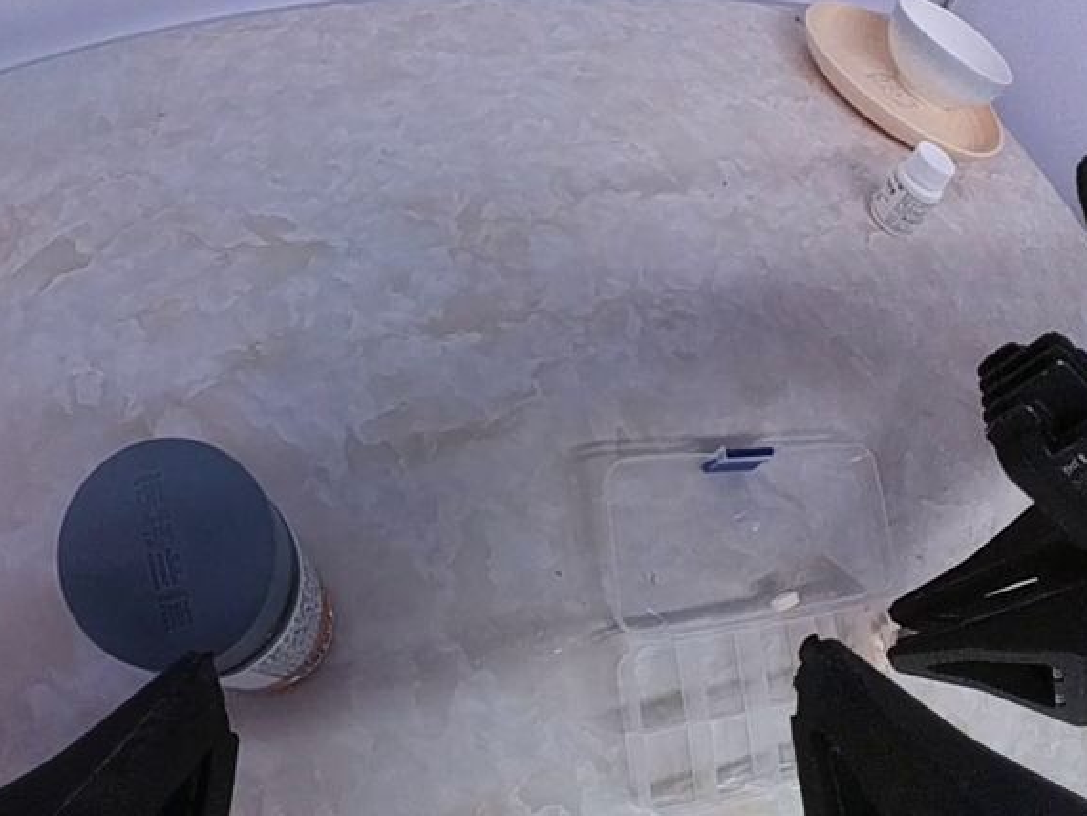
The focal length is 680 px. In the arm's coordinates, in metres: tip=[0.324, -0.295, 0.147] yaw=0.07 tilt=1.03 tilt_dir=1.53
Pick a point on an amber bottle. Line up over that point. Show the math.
Amber bottle: at (197, 568)
Where the gripper would land: (440, 718)
Offset right in the picture ≈ -0.059 m
Offset up in the picture ≈ 0.023 m
Picture right, in the arm's axes = (cos(yaw), sin(yaw)) = (cos(0.07), sin(0.07)) = (0.998, 0.070)
Picture up, in the arm's axes = (-sin(yaw), cos(yaw)) = (-0.070, 0.998)
Move = offset right × picture right + offset up × picture up = -0.059 × (0.998, 0.070) + 0.023 × (-0.070, 0.998) = (-0.060, 0.019) m
Target = tip + move = (0.324, -0.295) + (-0.060, 0.019) = (0.264, -0.276) m
Distance to move = √((-0.060)² + 0.019²) = 0.063 m
Lined up to begin with (within 0.02 m)? 0.063 ≥ 0.02, so no
